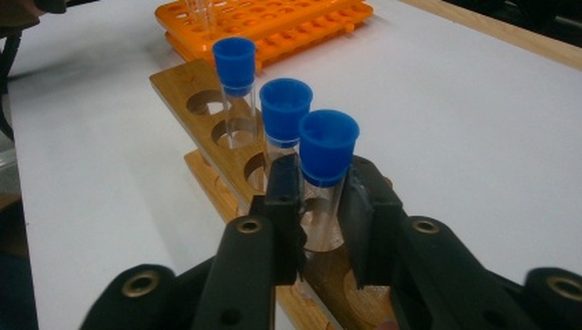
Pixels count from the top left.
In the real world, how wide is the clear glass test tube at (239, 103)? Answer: 0.5 inches.
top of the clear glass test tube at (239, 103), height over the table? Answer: 4.3 inches.
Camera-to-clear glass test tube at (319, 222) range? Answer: 4.0 inches.
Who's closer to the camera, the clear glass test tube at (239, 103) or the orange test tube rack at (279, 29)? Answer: The clear glass test tube.
